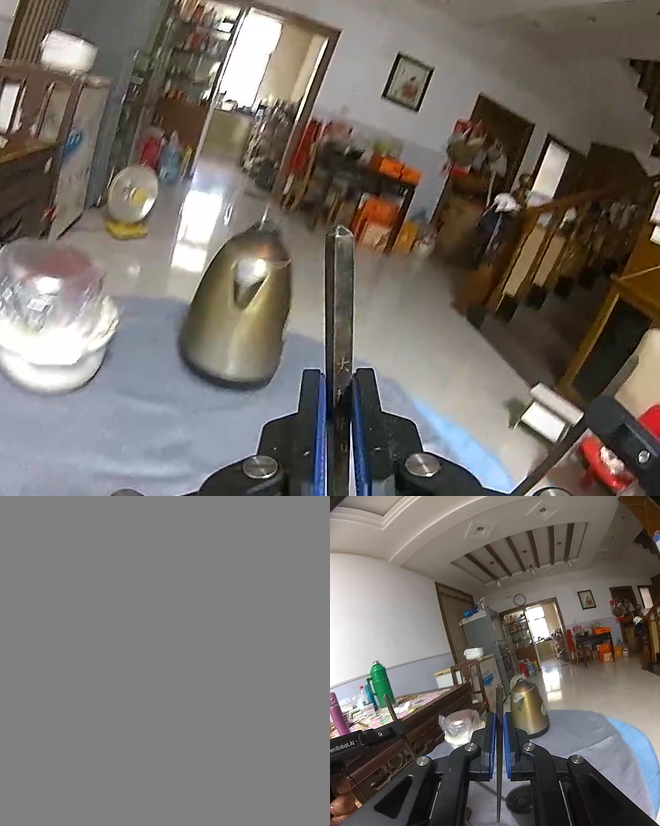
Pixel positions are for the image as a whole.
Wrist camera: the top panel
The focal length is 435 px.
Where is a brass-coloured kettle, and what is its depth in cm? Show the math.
Location: (240, 308)
Edge pixels: (195, 292), (287, 315)
Size in pixels = sqrt((287 - 195)^2 + (315 - 292)^2) = 95 px
Real size: about 13.5 cm
Distance from the camera = focal length * real size / size in pixels = 435 * 13.5 / 95 = 61.8 cm
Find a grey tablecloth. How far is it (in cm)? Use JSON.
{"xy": [15, 457], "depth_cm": 33.1}
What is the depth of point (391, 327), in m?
2.59
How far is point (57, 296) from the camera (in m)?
0.40
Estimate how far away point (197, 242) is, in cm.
278.0
